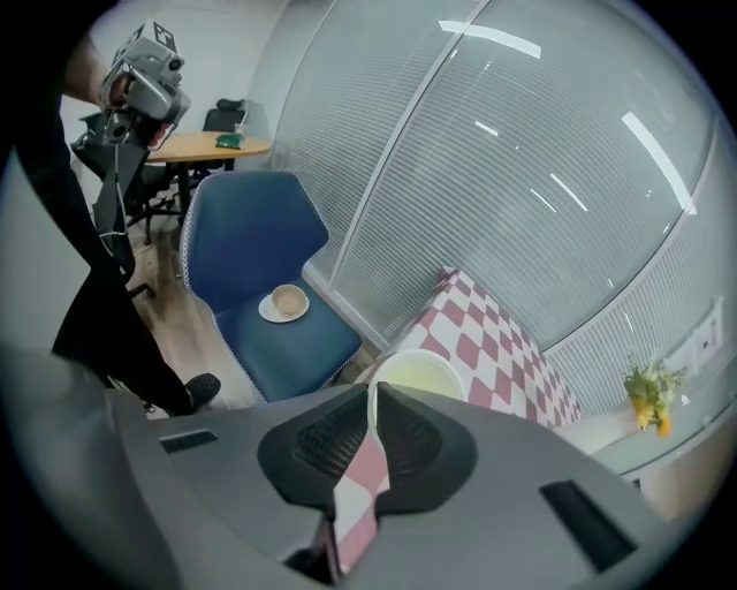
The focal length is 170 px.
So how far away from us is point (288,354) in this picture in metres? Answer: About 0.497 m.
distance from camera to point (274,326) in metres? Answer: About 0.530 m.
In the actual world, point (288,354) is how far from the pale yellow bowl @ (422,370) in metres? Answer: About 0.484 m.
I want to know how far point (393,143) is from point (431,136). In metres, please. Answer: About 0.175 m.
